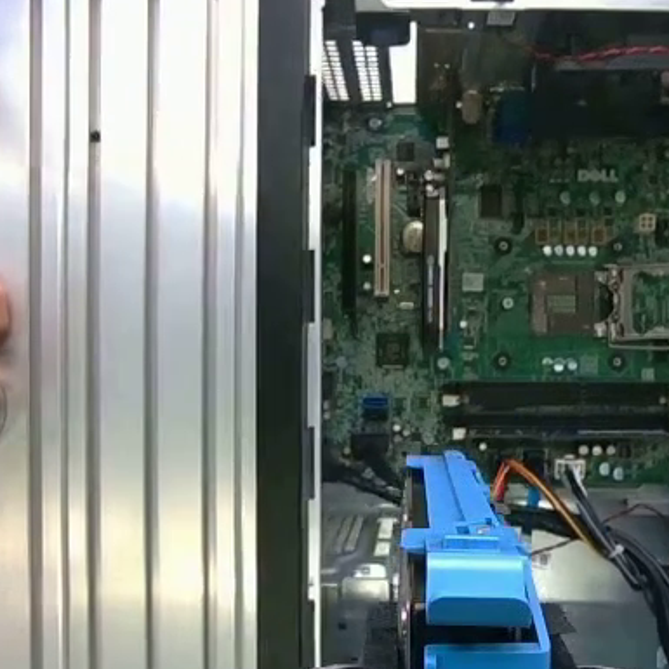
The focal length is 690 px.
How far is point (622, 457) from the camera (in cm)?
44.6
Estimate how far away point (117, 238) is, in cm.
46.7
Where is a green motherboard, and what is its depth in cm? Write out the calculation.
Position in the image: (572, 278)
Edge pixels: (492, 467), (523, 145)
Span in pixels = √((523 − 492)² + (467 − 145)²) = 323 px
Real span ≈ 21.0 cm
Distance = focal length × real span / span in pixels = 690 × 21.0 / 323 = 44.9 cm
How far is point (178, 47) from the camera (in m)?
0.466
